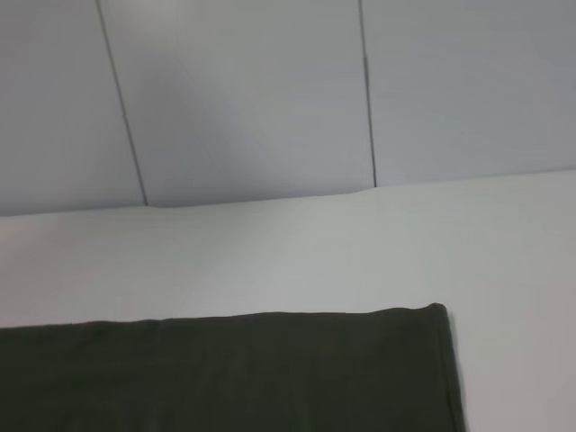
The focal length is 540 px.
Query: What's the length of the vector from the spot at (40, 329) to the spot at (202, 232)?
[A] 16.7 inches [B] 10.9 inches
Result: [B]
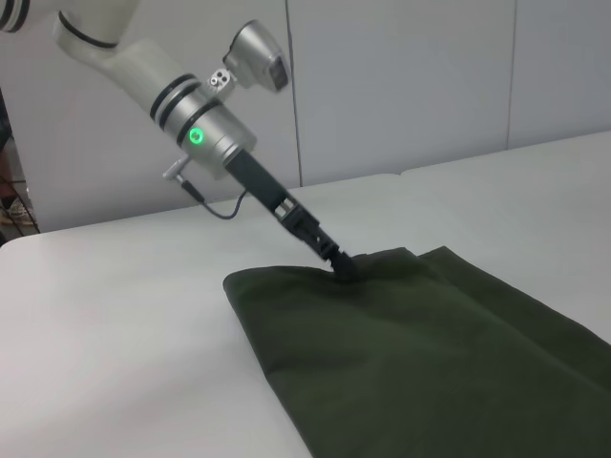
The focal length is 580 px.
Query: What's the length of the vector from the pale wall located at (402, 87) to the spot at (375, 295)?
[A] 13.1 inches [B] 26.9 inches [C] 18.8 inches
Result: [C]
